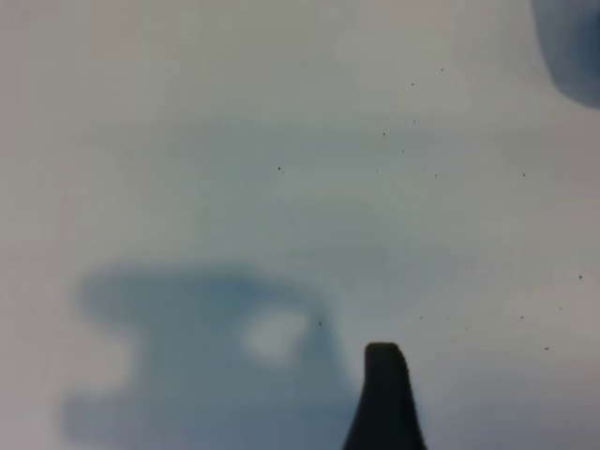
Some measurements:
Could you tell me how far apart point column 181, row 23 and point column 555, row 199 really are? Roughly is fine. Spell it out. two hundred eighty millimetres
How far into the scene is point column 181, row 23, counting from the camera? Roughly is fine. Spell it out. three hundred fifty-four millimetres
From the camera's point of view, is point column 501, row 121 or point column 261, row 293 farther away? point column 501, row 121
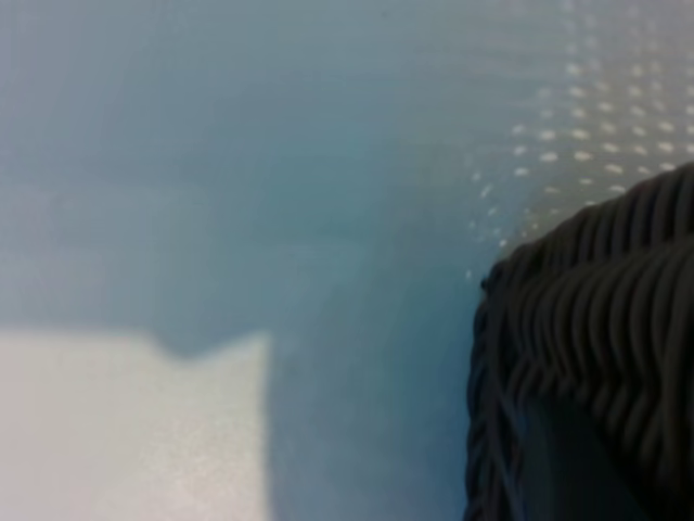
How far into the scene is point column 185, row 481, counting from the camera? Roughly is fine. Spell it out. one hundred seventeen millimetres
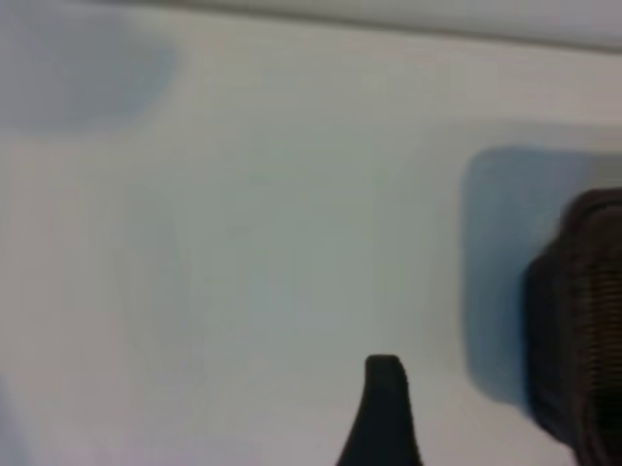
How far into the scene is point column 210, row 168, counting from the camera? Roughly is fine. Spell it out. three hundred sixty-eight millimetres
